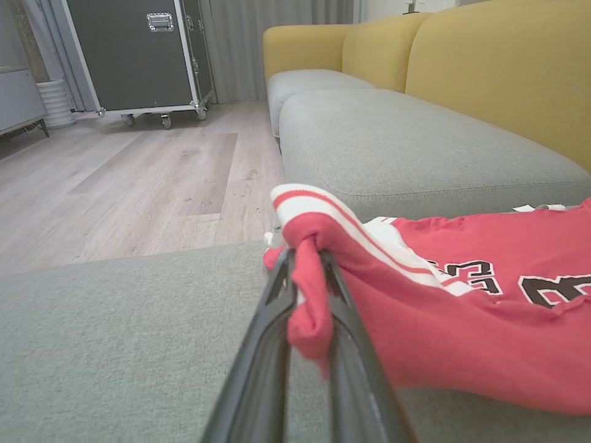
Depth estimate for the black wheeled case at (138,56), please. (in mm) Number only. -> 2073
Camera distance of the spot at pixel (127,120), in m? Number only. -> 2.465
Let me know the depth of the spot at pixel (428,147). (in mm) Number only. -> 593
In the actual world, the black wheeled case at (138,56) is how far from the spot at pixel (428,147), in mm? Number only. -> 2211
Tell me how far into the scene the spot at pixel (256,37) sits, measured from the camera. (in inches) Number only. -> 120.9
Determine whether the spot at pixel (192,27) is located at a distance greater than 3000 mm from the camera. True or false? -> False.
